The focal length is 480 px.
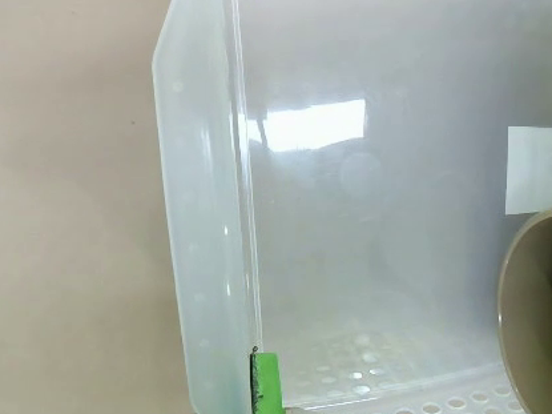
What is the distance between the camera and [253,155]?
185mm

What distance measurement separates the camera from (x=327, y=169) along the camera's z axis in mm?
188

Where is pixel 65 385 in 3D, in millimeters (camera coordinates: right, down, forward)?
(-102, 87, 208)

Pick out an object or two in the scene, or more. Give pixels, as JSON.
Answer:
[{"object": "wall", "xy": [206, 246]}]

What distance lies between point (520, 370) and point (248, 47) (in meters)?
0.171

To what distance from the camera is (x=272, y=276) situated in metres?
0.197

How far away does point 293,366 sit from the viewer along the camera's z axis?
202mm

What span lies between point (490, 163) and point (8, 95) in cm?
20.5

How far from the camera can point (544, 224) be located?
0.582 ft

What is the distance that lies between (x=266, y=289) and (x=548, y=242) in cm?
12.5

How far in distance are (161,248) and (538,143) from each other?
0.170 metres

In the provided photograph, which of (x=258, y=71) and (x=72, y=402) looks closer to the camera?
(x=258, y=71)

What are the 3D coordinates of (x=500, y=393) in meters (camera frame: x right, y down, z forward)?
(0.110, 0.086, 0.202)

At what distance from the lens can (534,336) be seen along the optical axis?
0.186m

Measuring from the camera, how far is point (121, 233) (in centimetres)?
19.3

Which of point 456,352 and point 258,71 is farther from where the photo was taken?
point 456,352

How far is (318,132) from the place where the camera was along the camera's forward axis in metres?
0.184

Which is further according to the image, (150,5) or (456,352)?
(456,352)
